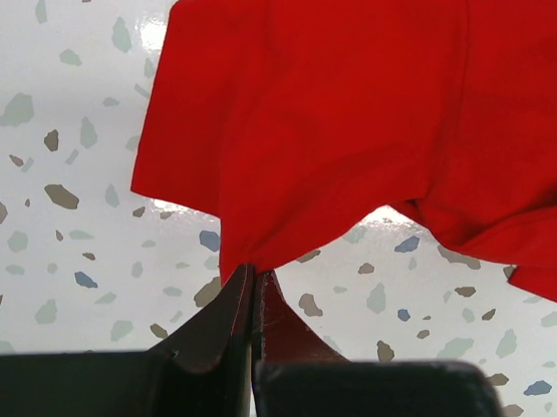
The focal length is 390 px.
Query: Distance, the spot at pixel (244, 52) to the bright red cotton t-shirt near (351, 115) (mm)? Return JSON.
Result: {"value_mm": 62}
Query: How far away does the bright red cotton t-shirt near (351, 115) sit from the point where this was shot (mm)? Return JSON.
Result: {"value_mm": 192}
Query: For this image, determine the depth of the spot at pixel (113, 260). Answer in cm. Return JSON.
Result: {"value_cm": 24.4}
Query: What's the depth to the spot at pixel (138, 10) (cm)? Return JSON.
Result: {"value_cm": 20.2}
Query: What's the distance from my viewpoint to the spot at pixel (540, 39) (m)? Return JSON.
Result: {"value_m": 0.185}
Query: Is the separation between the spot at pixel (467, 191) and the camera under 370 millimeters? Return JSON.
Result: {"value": true}
